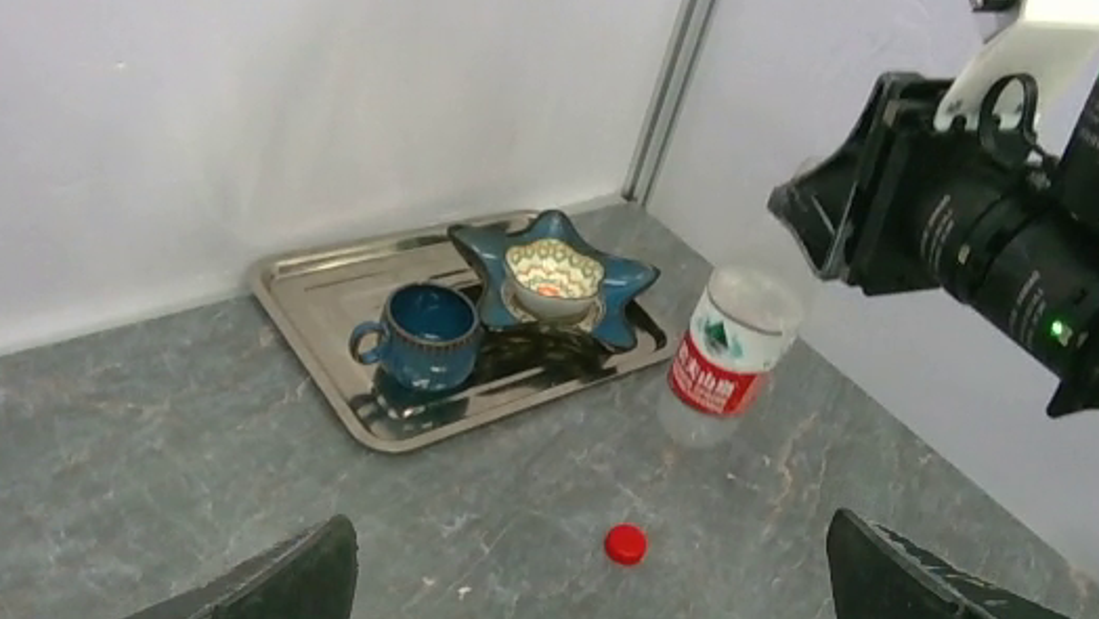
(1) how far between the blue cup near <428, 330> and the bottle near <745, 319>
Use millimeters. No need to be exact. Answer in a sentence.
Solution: The blue cup near <428, 330> and the bottle near <745, 319> sit about 285 mm from each other.
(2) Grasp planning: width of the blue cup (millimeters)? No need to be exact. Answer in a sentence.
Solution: To fit around the blue cup, the fingers should spread 82 mm.
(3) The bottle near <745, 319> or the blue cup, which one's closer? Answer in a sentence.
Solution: Between the blue cup and the bottle near <745, 319>, the one more in the foreground is the bottle.
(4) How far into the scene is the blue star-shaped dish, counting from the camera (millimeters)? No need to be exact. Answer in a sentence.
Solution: Seen from the camera, the blue star-shaped dish lies at a depth of 794 mm.
